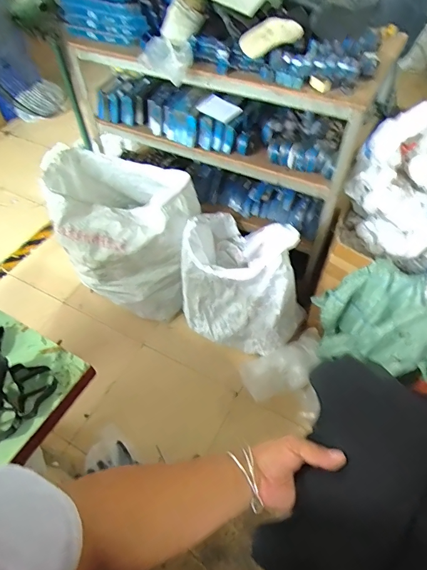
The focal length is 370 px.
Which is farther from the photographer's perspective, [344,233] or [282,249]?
[344,233]

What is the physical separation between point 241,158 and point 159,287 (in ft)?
2.194

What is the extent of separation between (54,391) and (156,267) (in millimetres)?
874

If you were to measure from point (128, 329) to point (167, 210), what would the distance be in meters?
0.639

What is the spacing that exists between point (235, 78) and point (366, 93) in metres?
0.395

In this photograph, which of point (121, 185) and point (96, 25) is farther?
point (121, 185)

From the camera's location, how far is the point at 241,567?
1124 millimetres

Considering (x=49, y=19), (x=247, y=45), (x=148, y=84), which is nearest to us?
(x=247, y=45)

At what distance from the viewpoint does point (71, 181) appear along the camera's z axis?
1.583 m

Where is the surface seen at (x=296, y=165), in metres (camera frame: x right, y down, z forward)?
(0.290, -0.416, 1.291)

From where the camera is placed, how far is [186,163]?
5.781 feet

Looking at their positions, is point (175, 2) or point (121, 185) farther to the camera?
point (121, 185)

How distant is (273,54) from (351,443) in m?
1.131

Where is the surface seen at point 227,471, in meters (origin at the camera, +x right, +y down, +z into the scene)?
(0.017, 0.221, 0.438)

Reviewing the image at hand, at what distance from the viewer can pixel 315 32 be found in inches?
45.49

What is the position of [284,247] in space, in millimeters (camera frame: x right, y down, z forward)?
(238, -125, 1238)

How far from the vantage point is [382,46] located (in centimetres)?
125.8

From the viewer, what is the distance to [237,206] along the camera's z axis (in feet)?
5.117

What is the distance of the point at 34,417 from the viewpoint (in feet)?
2.511

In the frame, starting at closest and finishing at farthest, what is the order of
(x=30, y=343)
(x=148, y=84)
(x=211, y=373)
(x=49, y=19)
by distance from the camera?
1. (x=30, y=343)
2. (x=49, y=19)
3. (x=148, y=84)
4. (x=211, y=373)

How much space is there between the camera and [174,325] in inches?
69.52

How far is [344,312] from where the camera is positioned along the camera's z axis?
131.9 centimetres

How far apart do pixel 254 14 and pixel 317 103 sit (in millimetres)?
349
